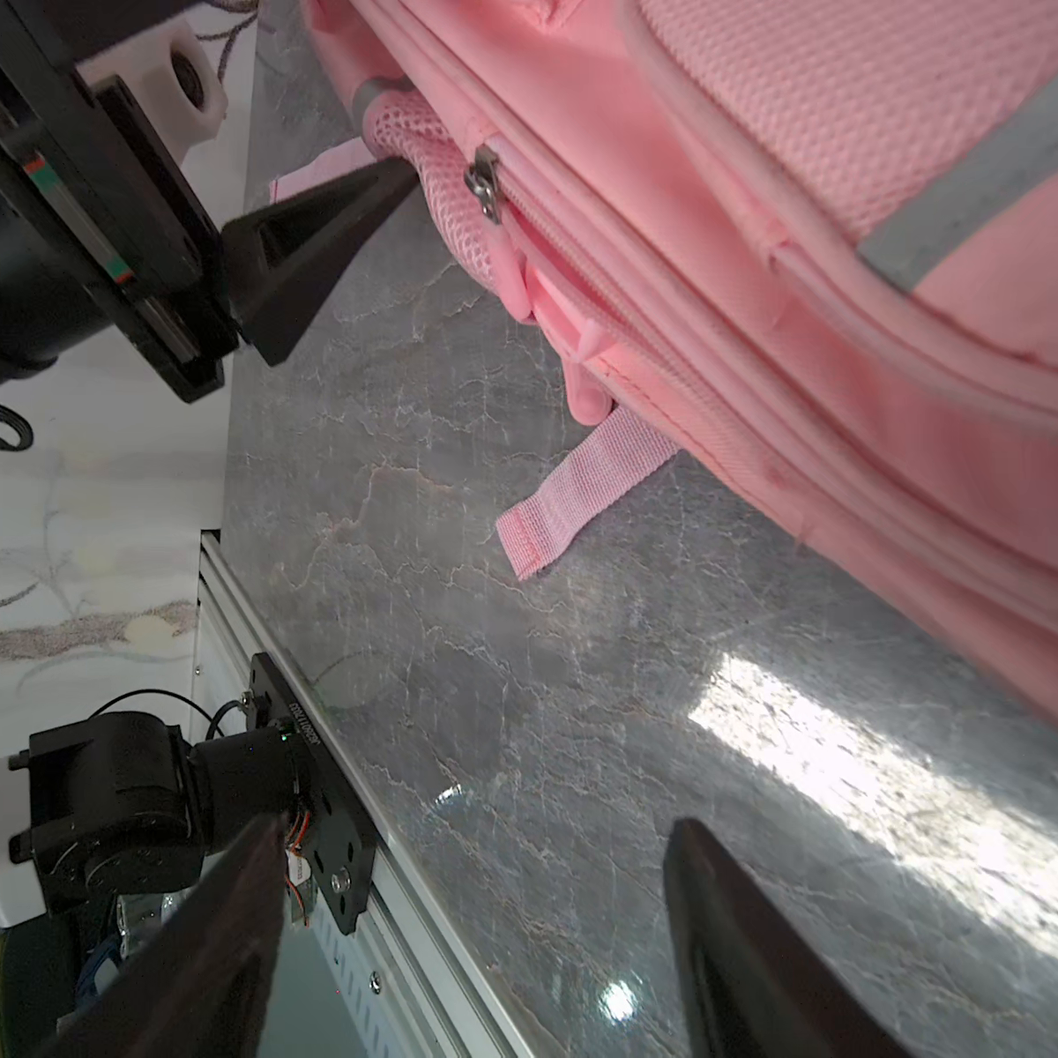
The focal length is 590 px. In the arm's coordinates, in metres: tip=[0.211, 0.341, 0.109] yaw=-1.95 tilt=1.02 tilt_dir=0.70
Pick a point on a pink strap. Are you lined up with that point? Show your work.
Pink strap: pixel (622, 453)
Going straight down, the gripper lands at: (784, 721)
Gap right in the picture ≈ -0.052 m
Gap up in the picture ≈ 0.065 m
Picture right, in the arm's axes = (cos(yaw), sin(yaw)) = (cos(-1.95), sin(-1.95)) = (-0.370, -0.929)
Picture up, in the arm's axes = (-sin(yaw), cos(yaw)) = (0.929, -0.370)
Move = gap right * picture right + gap up * picture up = -0.052 * (-0.370, -0.929) + 0.065 * (0.929, -0.370) = (0.080, 0.024) m
New position = tip + move = (0.211, 0.341) + (0.080, 0.024) = (0.291, 0.365) m
Distance to move = sqrt(0.080^2 + 0.024^2) = 0.084 m
Lined up (within 0.02 m)? 0.084 >= 0.02, so no
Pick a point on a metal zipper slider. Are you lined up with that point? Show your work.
Metal zipper slider: pixel (480, 174)
Going straight down, the gripper lands at: (784, 721)
Gap right in the picture ≈ -0.051 m
Gap up in the picture ≈ 0.131 m
Picture right, in the arm's axes = (cos(yaw), sin(yaw)) = (cos(-1.95), sin(-1.95)) = (-0.370, -0.929)
Picture up, in the arm's axes = (-sin(yaw), cos(yaw)) = (0.929, -0.370)
Move = gap right * picture right + gap up * picture up = -0.051 * (-0.370, -0.929) + 0.131 * (0.929, -0.370) = (0.141, -0.001) m
New position = tip + move = (0.211, 0.341) + (0.141, -0.001) = (0.352, 0.340) m
Distance to move = sqrt(0.141^2 + (-0.001)^2) = 0.141 m
Lined up (within 0.02 m)? 0.141 >= 0.02, so no
